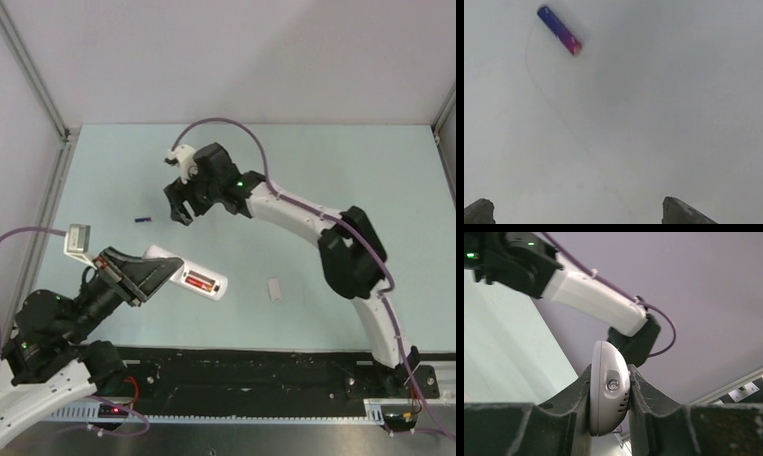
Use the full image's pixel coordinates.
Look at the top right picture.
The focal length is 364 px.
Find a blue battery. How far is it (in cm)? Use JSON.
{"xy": [559, 29], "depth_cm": 26.6}
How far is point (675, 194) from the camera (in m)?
0.251
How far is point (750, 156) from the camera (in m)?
0.243
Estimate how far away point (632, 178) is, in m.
0.257
